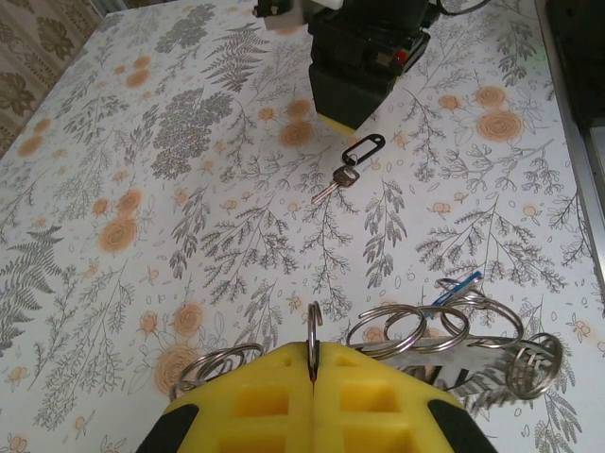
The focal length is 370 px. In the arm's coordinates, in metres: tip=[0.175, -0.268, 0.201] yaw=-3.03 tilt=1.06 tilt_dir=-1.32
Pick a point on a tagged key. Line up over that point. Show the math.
Tagged key: pixel (347, 171)
Spot straight below the gripper: (384, 428)
Offset right in the picture ≈ -0.006 m
Offset up in the picture ≈ 0.222 m
Picture right, in the arm's axes = (cos(yaw), sin(yaw)) = (cos(-3.03), sin(-3.03)) = (-0.994, -0.111)
Picture up, in the arm's axes = (-sin(yaw), cos(yaw)) = (0.111, -0.994)
Move = offset right · picture right + offset up · picture up = -0.006 · (-0.994, -0.111) + 0.222 · (0.111, -0.994) = (0.031, -0.220) m
Goal = tip + move = (0.175, -0.268) + (0.031, -0.220) = (0.206, -0.488) m
Length of the move = √(0.031² + (-0.220)²) = 0.222 m
Already lined up (within 0.02 m)? 0.222 ≥ 0.02, so no
